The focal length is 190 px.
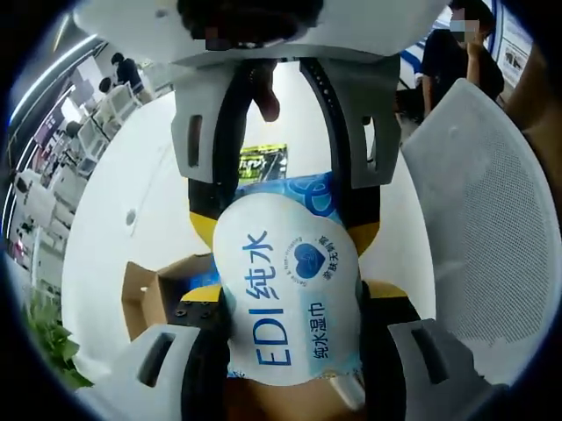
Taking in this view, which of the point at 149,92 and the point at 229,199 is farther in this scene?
the point at 149,92

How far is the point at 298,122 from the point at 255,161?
138 millimetres

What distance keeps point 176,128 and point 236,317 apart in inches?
3.87

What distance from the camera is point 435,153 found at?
0.249 meters

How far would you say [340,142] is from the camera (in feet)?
0.245

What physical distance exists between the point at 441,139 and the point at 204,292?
0.380 meters

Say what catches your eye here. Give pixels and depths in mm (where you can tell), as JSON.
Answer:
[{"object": "person", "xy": [457, 53]}, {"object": "white mesh chair", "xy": [492, 228]}, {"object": "white table", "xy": [140, 184], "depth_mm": 366}, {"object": "black-and-green packet", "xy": [263, 162], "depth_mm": 334}, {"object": "open brown shoe box", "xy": [145, 293], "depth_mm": 186}]

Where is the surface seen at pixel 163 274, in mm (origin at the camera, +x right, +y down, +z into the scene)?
(-142, 81, 164)

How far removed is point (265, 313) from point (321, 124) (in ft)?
1.240

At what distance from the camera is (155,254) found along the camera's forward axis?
269mm

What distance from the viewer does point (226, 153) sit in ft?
0.276

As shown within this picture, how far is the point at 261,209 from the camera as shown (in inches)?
3.77

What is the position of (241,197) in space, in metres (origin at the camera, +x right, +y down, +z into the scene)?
(-0.027, -0.003, 0.100)

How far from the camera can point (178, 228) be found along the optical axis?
290 millimetres

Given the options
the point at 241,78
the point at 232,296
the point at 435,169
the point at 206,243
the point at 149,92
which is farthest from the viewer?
the point at 149,92

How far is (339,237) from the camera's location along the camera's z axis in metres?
0.089

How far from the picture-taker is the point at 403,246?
0.231m

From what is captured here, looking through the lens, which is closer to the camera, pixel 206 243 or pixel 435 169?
pixel 206 243
